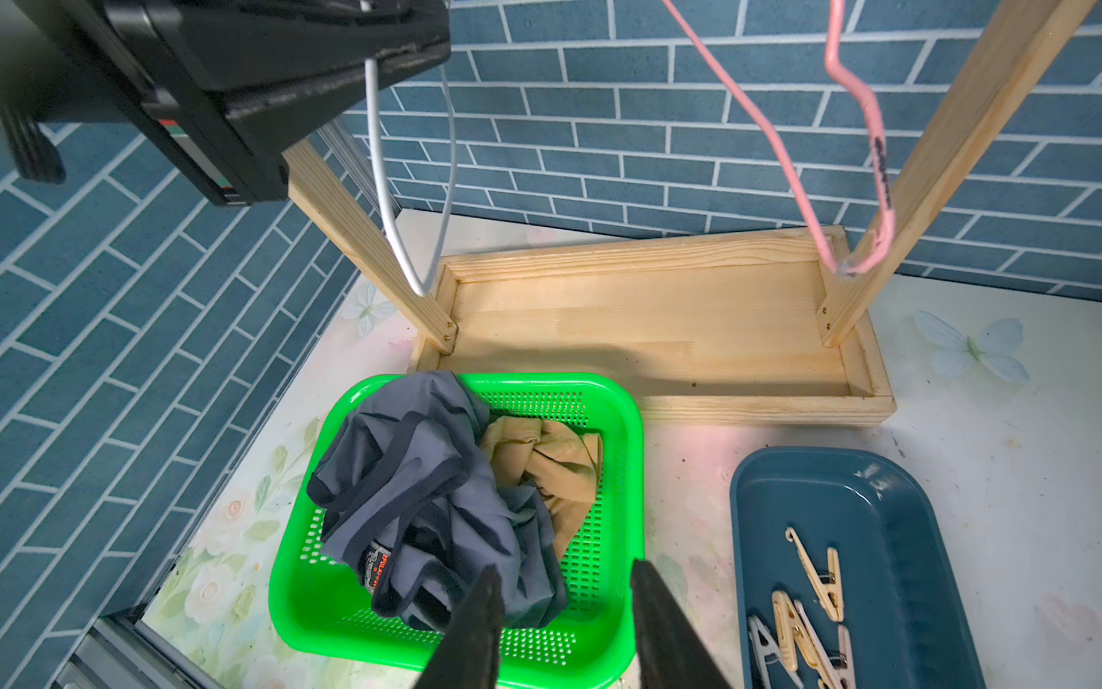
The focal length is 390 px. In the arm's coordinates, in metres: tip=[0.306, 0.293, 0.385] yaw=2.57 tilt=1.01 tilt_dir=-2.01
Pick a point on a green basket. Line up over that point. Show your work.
Green basket: at (637, 477)
Going straight down, the gripper lands at: (632, 598)
Offset right in the image ≈ 0.019 m
Offset up in the image ≈ 0.093 m
Image right, in the arm's axes = (cos(yaw), sin(yaw)) = (cos(2.57), sin(2.57)) = (-0.841, 0.541)
Image up, in the arm's axes = (-sin(yaw), cos(yaw)) = (-0.541, -0.841)
Move = offset right × image right + offset up × image up = 0.019 × (-0.841, 0.541) + 0.093 × (-0.541, -0.841) = (-0.066, -0.068) m
New position = tip + move = (0.306, 0.293) + (-0.066, -0.068) = (0.240, 0.225) m
Distance to move = √((-0.066)² + (-0.068)²) = 0.095 m
Lined up already (within 0.02 m)? 0.095 ≥ 0.02, so no
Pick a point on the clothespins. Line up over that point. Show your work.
Clothespins: at (819, 583)
Going straight down, the gripper lands at: (632, 598)
Offset right in the image ≈ 0.179 m
Offset up in the image ≈ 0.013 m
Image right, in the arm's axes = (cos(yaw), sin(yaw)) = (cos(2.57), sin(2.57)) = (-0.841, 0.541)
Image up, in the arm's axes = (-sin(yaw), cos(yaw)) = (-0.541, -0.841)
Move = offset right × image right + offset up × image up = 0.179 × (-0.841, 0.541) + 0.013 × (-0.541, -0.841) = (-0.158, 0.086) m
New position = tip + move = (0.306, 0.293) + (-0.158, 0.086) = (0.148, 0.379) m
Distance to move = √((-0.158)² + 0.086²) = 0.180 m
Lined up already (within 0.02 m)? 0.180 ≥ 0.02, so no
